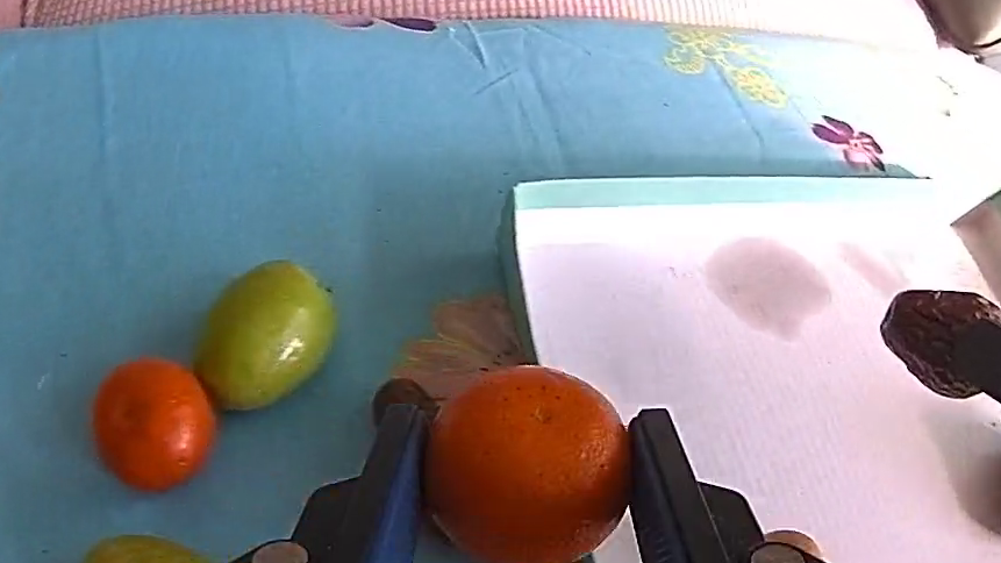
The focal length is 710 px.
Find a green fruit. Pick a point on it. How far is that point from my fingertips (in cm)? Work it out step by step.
Where the fingertips would meet: pixel (517, 424), depth ≈ 13.1 cm
Green fruit: pixel (271, 328), depth ≈ 20.0 cm
Forward = object depth - fingertip depth = 20.0 - 13.1 = 6.9 cm
Right of the fingertips ≈ -7.3 cm
Down from the fingertips ≈ -0.8 cm
Distance = √(forward² + right² + down²) = √(6.9² + (-7.3)² + (-0.8)²) = 10.1 cm
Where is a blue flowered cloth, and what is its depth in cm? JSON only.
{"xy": [26, 254], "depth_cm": 22.2}
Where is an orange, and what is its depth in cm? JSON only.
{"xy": [529, 454], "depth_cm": 10.7}
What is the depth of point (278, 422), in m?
0.210
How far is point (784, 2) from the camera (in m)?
0.492
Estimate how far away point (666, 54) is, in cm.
38.9
